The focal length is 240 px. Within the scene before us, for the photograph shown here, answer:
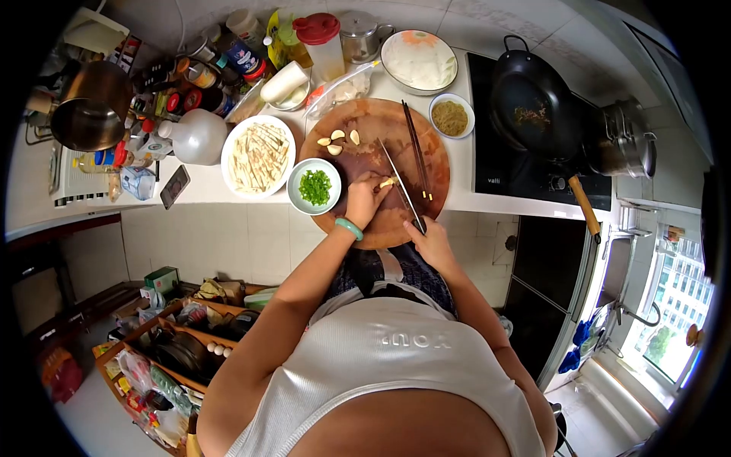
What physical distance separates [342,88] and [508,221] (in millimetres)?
1533

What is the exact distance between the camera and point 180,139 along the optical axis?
41.0 cm

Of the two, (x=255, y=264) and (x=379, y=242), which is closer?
(x=379, y=242)

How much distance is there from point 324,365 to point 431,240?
30.1 centimetres

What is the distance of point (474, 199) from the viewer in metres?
0.629

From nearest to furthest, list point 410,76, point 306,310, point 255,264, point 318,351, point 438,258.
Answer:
point 318,351 < point 306,310 < point 438,258 < point 410,76 < point 255,264

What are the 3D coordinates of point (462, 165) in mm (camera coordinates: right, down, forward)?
(278, -166, 591)

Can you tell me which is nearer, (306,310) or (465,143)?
(306,310)

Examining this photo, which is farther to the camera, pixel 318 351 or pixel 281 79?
pixel 281 79

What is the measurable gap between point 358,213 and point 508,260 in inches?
60.29

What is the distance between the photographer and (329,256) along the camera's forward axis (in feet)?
1.411

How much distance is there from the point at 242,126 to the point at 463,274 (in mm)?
625

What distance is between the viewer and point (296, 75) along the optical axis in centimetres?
46.4

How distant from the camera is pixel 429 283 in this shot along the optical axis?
446mm

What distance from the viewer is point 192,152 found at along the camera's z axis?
0.444 m

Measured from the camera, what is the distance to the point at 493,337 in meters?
0.346

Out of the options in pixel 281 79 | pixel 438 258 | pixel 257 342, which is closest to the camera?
pixel 257 342

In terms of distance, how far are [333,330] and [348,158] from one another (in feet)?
1.325

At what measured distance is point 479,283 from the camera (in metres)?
1.530

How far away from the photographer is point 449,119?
53.5 cm

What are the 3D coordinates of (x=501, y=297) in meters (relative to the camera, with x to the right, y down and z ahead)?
(1.079, 0.557, 1.522)

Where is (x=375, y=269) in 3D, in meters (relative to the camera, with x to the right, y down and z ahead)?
(0.026, 0.087, 0.464)

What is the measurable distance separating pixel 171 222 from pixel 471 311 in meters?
2.039
